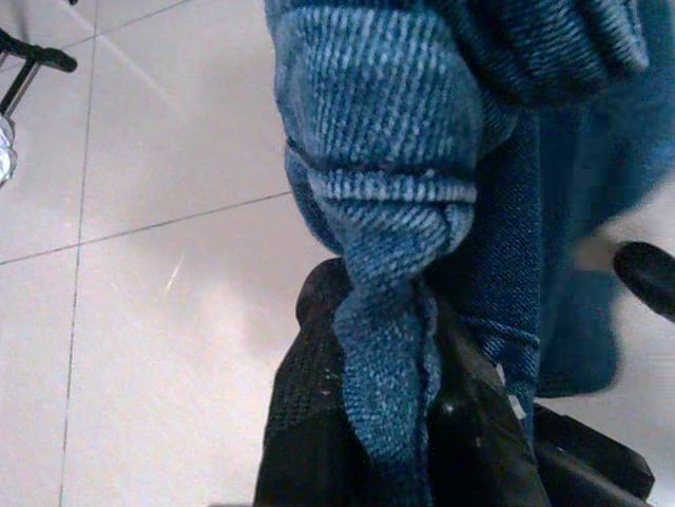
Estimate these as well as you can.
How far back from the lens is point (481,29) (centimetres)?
6.1 cm.
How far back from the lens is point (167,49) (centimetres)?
90.6 cm.
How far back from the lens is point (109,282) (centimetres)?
80.5 cm.
